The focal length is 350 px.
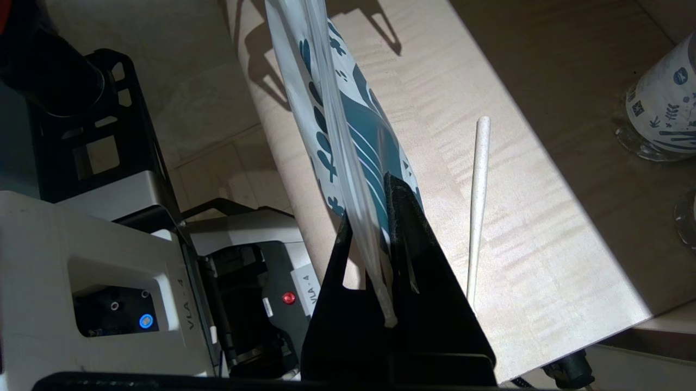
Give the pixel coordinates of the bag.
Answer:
(336, 125)

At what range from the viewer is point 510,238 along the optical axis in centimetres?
26.7

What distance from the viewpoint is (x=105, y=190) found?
0.453 m

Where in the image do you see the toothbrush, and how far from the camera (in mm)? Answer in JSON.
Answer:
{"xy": [477, 201], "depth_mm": 277}

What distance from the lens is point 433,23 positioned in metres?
0.332

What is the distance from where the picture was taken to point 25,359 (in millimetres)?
192

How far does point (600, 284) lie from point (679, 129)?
0.116 metres

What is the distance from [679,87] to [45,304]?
0.419 meters

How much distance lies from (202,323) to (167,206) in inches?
6.22

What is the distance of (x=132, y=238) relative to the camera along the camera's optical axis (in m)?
0.352

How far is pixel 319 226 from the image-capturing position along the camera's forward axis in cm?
28.5

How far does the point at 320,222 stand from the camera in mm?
285

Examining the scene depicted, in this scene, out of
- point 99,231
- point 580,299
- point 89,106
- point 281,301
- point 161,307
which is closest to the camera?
point 580,299

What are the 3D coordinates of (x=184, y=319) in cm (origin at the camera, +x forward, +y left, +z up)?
(38.7, 18.3, -13.9)

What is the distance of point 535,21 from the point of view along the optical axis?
1.064ft

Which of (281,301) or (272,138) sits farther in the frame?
(281,301)

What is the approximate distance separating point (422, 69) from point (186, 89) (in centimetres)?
118.7

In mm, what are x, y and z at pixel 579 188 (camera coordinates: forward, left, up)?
(274, -180, 5)

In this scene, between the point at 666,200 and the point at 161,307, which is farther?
the point at 161,307
